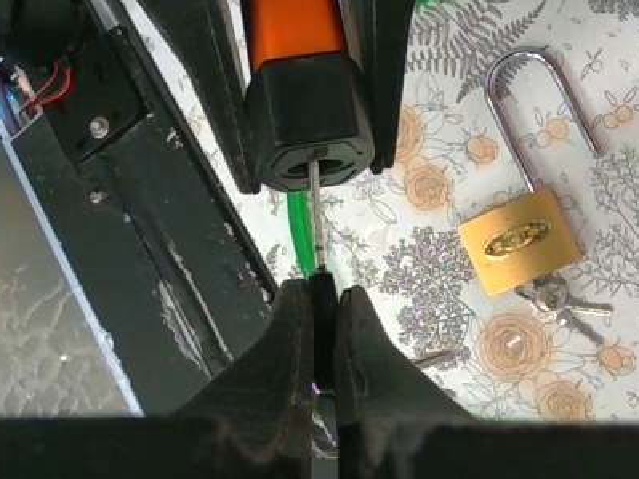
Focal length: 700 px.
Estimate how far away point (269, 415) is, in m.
0.079
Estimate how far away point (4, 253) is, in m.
0.516
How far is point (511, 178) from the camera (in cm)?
40.6
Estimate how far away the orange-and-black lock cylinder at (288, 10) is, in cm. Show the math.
True size ≈ 1.8 cm
Opposite edges: (243, 19), (338, 1)
Size in the image = √((338 - 243)² + (19 - 1)²) = 97 px
Distance = focal length · true size / size in the image = 700 · 1.8 / 97 = 13.0 cm
